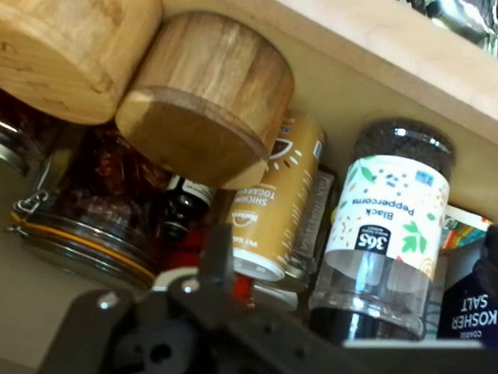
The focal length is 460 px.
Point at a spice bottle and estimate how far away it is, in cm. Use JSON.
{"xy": [381, 251], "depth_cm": 25.7}
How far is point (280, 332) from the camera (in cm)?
9.0
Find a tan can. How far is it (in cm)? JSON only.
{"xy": [267, 209], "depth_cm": 29.5}
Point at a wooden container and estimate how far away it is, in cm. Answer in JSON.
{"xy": [208, 97], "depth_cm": 24.1}
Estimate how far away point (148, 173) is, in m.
0.390
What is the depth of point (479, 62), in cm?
26.6
